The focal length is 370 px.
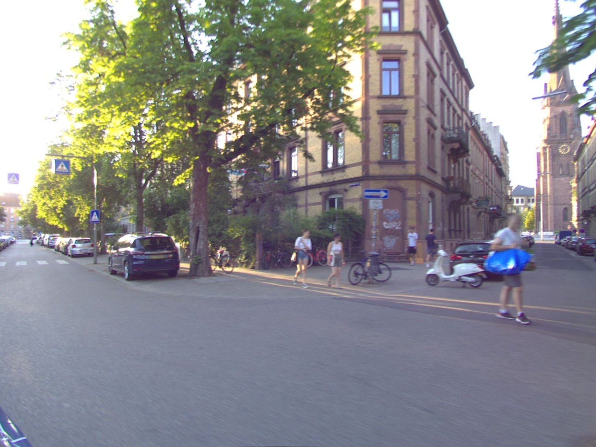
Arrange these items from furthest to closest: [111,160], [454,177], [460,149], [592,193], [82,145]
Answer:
[592,193], [460,149], [454,177], [111,160], [82,145]

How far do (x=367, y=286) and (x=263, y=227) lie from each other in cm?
690

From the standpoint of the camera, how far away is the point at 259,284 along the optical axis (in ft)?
38.4

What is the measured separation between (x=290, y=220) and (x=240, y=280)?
19.6 ft

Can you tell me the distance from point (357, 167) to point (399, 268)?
245 inches

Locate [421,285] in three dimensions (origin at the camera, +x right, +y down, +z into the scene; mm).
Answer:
(3875, 1912, 11854)

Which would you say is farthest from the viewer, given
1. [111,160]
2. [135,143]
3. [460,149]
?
[460,149]

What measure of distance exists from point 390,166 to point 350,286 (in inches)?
428

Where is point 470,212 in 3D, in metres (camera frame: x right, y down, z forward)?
(16.09, -1.03, 35.45)

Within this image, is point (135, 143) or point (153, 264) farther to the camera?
point (135, 143)

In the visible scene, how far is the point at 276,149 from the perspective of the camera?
17923mm

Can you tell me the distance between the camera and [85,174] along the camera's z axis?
27038mm

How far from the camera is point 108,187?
29.4 metres

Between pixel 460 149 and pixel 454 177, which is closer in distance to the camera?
pixel 454 177

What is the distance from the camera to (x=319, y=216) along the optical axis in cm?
2024

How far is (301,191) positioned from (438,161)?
9.10m

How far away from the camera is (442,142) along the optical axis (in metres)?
26.5

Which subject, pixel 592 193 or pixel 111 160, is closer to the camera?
pixel 111 160

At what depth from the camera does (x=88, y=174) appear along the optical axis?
26837mm

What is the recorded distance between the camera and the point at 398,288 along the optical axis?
447 inches

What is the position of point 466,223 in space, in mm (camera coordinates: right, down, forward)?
(14930, 11, 33556)

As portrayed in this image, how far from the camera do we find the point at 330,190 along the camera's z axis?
22459 millimetres

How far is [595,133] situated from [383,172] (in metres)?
47.3
